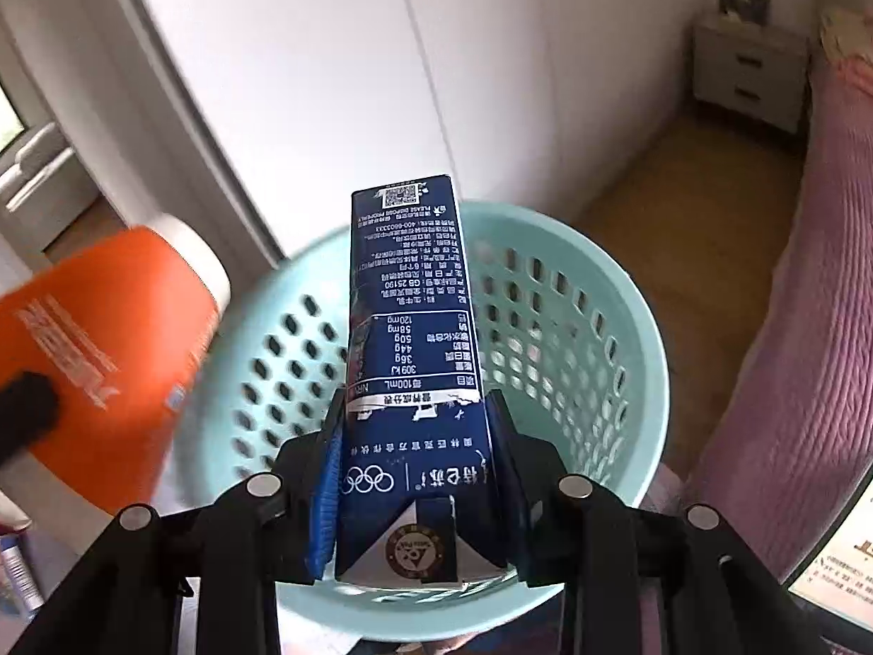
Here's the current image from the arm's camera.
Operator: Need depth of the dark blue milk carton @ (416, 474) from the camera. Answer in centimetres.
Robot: 9.3 centimetres
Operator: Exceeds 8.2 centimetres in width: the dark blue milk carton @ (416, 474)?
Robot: no
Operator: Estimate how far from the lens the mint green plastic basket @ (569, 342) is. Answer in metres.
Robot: 0.294 metres
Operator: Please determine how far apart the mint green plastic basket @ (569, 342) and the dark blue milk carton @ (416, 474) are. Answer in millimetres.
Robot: 227 millimetres
